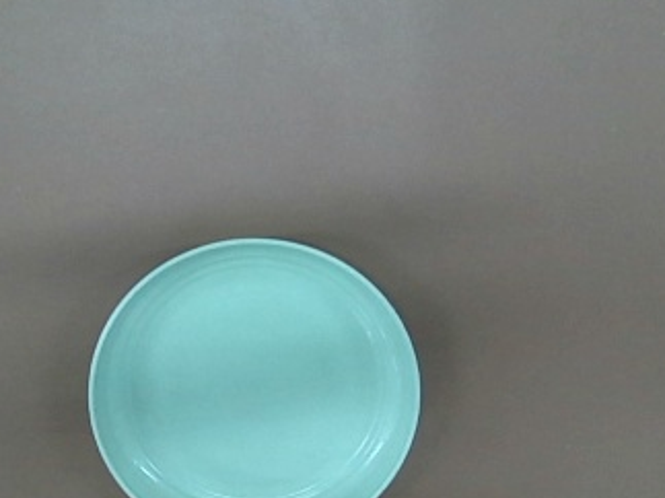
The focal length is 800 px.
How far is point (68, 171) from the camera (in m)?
0.47
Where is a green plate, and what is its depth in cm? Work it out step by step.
Pixel: (256, 373)
Edge pixels: (89, 394), (418, 394)
Apparent size = 418 − 89 = 329 px
Physical size ≈ 19.6 cm
Distance = focal length × physical size ÷ apparent size = 800 × 19.6 ÷ 329 = 47.7 cm
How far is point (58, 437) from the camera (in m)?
0.50
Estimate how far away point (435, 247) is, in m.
0.48
